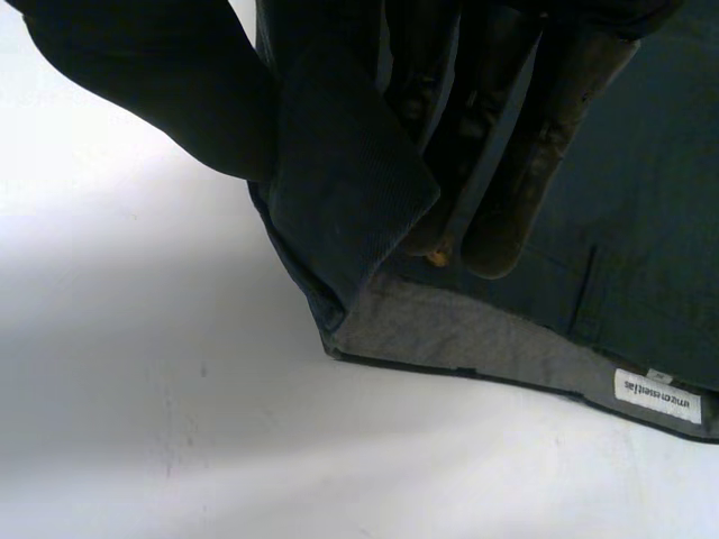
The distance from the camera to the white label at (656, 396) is 0.260 m.
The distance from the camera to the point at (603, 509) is 0.238 m.
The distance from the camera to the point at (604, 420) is 0.250 m.
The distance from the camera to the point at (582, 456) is 0.241 m.
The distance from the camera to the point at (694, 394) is 0.264 m.
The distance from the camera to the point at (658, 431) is 0.259 m.
